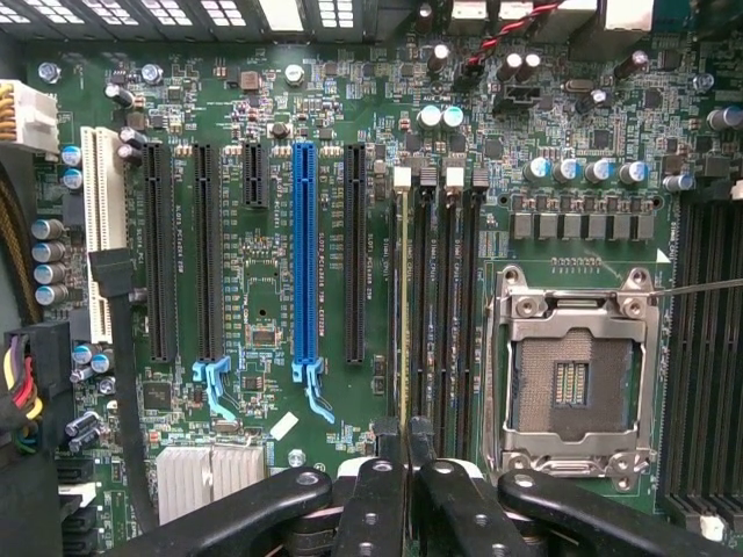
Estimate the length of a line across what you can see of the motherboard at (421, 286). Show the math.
Actual size ≈ 27.7 cm
Edges: (38, 296), (674, 281)
Size in pixels = sqrt((674 - 38)^2 + (296 - 281)^2) = 636 px
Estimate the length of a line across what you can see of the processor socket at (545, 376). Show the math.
Actual size ≈ 7.7 cm
Edges: (485, 375), (653, 380)
Size in pixels = sqrt((653 - 485)^2 + (380 - 375)^2) = 168 px
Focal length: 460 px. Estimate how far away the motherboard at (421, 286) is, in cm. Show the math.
Depth = focal length * actual size / size in pixels = 460 * 27.7 / 636 = 20.0 cm
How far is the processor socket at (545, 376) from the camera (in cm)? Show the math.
Depth = focal length * actual size / size in pixels = 460 * 7.7 / 168 = 21.1 cm
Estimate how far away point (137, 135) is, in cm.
18.6
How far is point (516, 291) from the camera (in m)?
0.200
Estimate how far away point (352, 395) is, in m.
0.206
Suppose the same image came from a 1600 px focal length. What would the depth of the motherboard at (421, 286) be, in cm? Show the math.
Depth = focal length * actual size / size in pixels = 1600 * 27.7 / 636 = 69.7 cm
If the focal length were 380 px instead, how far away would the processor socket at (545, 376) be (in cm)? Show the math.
Depth = focal length * actual size / size in pixels = 380 * 7.7 / 168 = 17.4 cm
